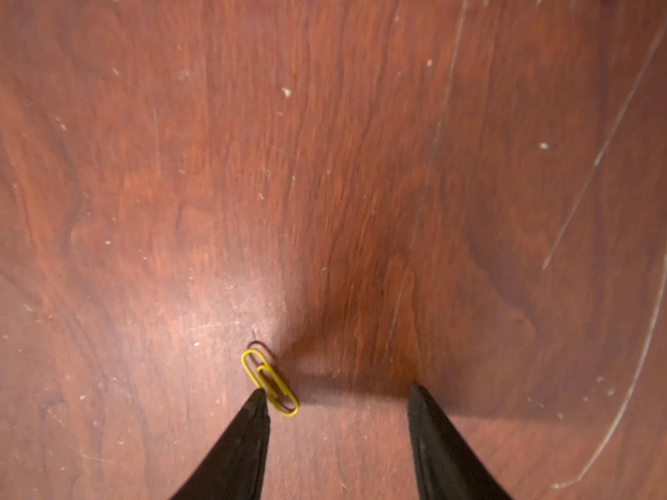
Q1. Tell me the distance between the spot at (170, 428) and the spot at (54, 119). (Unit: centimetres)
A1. 10.4 cm

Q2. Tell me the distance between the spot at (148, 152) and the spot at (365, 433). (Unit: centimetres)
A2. 11.1 cm

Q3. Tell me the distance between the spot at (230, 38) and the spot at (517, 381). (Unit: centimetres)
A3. 12.7 cm

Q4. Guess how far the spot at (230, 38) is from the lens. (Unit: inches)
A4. 2.8 in

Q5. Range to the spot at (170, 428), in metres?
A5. 0.111 m

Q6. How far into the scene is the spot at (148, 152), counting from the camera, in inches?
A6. 3.2 in

